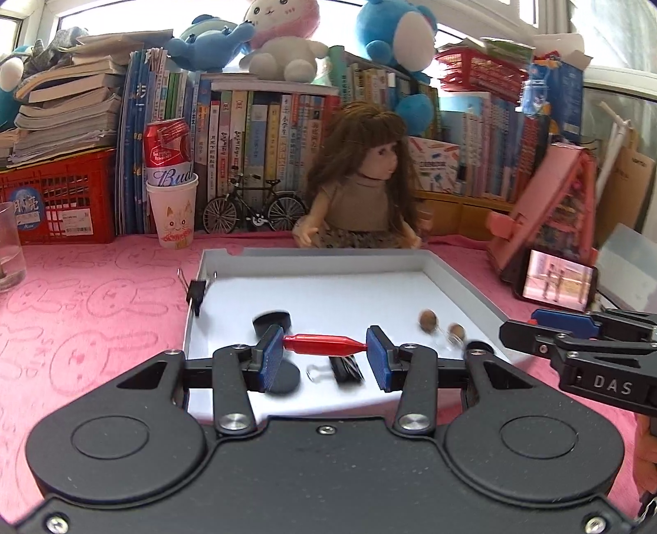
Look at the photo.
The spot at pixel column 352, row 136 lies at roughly 374 mm from the camera.
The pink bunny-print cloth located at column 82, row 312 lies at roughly 244 mm from the camera.
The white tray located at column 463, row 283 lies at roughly 349 mm from the camera.
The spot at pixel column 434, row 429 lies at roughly 57 mm from the camera.
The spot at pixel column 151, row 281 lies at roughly 323 mm from the camera.
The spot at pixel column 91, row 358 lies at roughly 196 mm from the camera.
